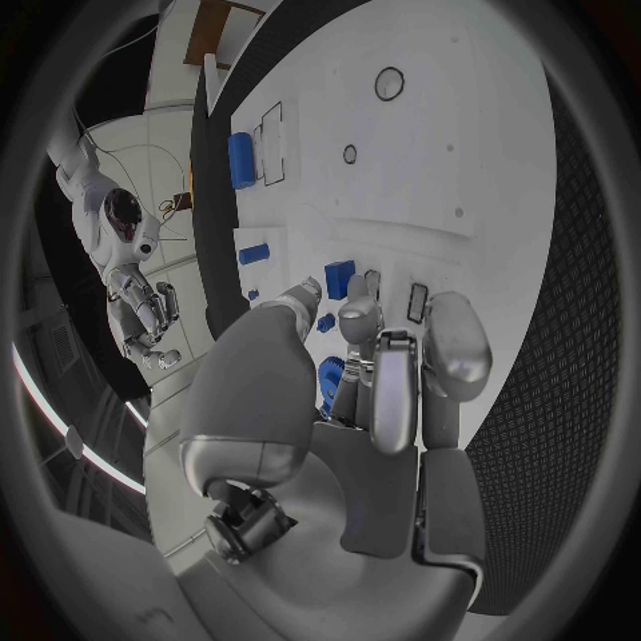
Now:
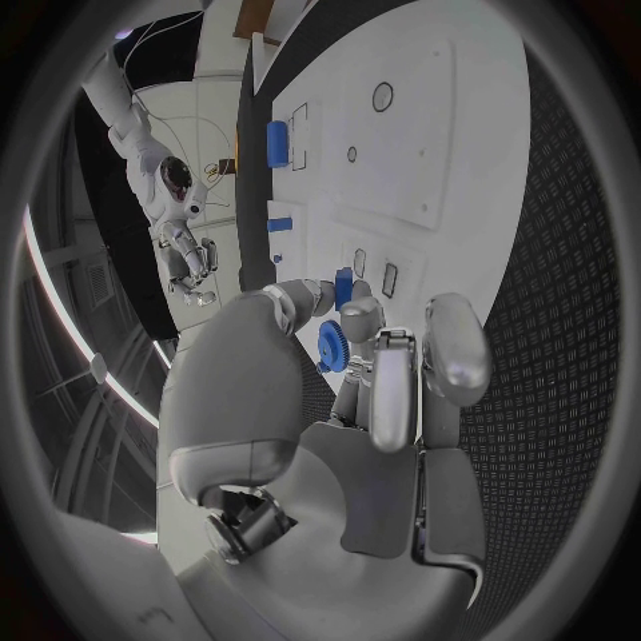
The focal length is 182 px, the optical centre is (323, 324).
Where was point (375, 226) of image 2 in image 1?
[390, 239]
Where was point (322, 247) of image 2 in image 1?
[313, 273]
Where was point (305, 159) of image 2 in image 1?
[283, 169]
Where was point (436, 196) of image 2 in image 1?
[473, 199]
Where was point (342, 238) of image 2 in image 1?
[342, 259]
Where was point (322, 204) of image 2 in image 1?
[308, 222]
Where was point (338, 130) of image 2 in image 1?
[326, 129]
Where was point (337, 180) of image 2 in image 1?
[329, 189]
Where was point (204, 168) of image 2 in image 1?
[159, 206]
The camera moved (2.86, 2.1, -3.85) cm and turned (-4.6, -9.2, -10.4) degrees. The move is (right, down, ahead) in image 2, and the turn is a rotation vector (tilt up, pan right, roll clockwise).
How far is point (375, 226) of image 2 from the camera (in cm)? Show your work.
In image 1: (390, 239)
Lens distortion: too large to triangulate
Depth by eye ≈ 14.1 cm
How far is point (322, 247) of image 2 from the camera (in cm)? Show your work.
In image 1: (313, 273)
Lens distortion: too large to triangulate
Depth by eye ≈ 21.5 cm
